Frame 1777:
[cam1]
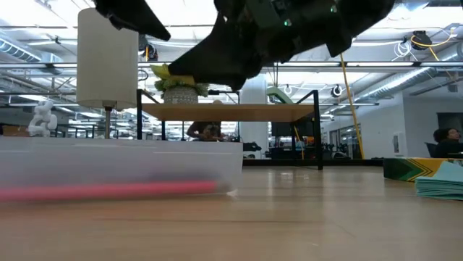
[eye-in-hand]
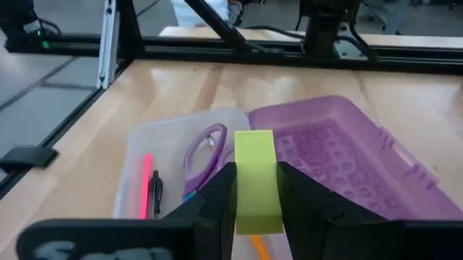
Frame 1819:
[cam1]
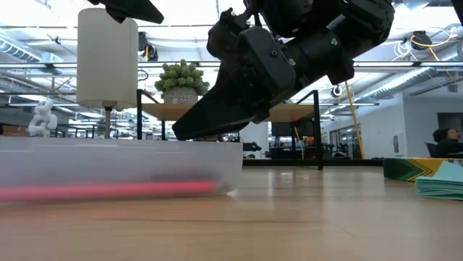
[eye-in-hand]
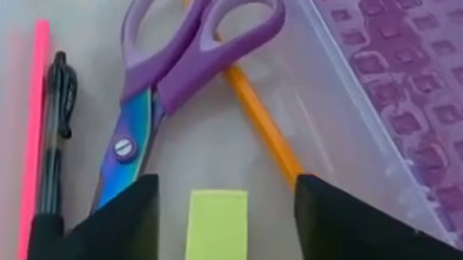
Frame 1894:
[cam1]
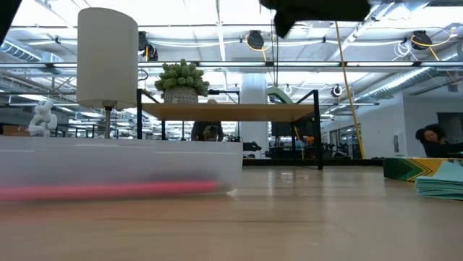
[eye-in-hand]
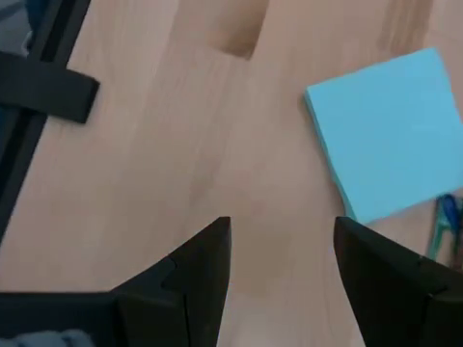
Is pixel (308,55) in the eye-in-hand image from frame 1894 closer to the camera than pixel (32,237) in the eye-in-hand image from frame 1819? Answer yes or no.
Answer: no
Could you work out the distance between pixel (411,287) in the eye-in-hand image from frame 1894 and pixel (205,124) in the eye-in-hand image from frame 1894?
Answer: 126 millimeters
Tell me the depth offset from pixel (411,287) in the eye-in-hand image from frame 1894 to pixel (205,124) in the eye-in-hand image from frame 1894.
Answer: 105 millimeters
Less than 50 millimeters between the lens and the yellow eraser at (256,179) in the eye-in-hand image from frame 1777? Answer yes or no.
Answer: no
